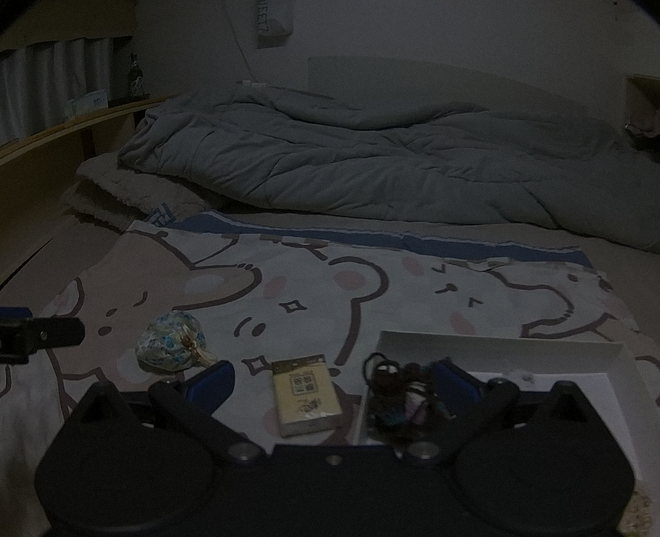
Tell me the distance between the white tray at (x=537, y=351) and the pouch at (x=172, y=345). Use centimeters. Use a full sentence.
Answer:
Measured in 3D, the distance from the white tray at (x=537, y=351) to the pouch at (x=172, y=345) is 39.8 centimetres.
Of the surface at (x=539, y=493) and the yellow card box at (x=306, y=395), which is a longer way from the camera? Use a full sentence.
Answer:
Depth comparison of the surface at (x=539, y=493) and the yellow card box at (x=306, y=395): the farther is the yellow card box at (x=306, y=395).
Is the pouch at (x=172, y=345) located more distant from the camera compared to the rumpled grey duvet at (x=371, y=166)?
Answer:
no
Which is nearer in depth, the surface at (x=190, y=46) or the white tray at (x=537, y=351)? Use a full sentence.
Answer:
Between the surface at (x=190, y=46) and the white tray at (x=537, y=351), the lens is nearest to the white tray at (x=537, y=351).
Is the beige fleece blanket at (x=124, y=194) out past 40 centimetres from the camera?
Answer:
yes
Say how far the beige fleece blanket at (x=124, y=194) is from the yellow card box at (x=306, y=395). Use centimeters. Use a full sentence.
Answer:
distance from the beige fleece blanket at (x=124, y=194) to the yellow card box at (x=306, y=395) is roughly 65.7 centimetres
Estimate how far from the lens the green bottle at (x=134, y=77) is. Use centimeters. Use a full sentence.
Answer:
The distance from the camera to the green bottle at (x=134, y=77) is 86.6 centimetres.
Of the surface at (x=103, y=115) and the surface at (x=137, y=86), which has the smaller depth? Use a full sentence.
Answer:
Comparing the surface at (x=103, y=115) with the surface at (x=137, y=86), the nearer to the camera is the surface at (x=103, y=115).
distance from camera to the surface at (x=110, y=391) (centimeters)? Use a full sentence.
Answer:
From the viewpoint of this photo, the surface at (x=110, y=391) is 6.7 centimetres away.
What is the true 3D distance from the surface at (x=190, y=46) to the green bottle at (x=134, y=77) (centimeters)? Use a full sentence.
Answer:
The estimated distance from the green bottle at (x=134, y=77) to the surface at (x=190, y=46) is 27.7 centimetres.
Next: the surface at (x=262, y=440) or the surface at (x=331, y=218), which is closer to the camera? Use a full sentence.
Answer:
Between the surface at (x=262, y=440) and the surface at (x=331, y=218), the one that comes first in depth is the surface at (x=262, y=440).
